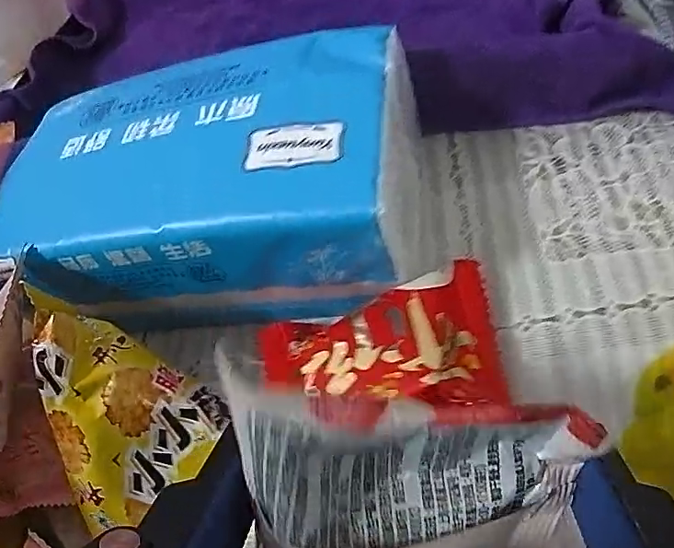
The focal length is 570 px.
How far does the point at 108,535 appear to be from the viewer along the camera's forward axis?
0.245 ft

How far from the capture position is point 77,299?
18.4 cm

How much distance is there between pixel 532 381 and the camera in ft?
0.501

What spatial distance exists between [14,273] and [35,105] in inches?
8.03

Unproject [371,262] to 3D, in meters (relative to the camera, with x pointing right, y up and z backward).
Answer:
(0.009, 0.003, -0.149)

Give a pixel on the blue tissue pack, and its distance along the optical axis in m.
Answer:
[203, 204], 0.149 m

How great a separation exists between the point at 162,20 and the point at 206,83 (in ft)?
0.772

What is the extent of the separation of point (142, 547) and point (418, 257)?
123 mm

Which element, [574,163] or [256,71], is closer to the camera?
[256,71]

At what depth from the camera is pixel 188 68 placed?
0.189m

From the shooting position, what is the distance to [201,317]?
188 millimetres

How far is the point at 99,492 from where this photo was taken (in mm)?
138

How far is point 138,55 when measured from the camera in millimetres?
343

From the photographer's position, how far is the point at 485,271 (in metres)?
0.179

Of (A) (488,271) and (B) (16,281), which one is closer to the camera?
(B) (16,281)

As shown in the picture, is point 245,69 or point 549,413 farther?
point 245,69

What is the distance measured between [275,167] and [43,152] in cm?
10.4

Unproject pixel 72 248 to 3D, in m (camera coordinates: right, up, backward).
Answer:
(-0.082, 0.008, -0.161)
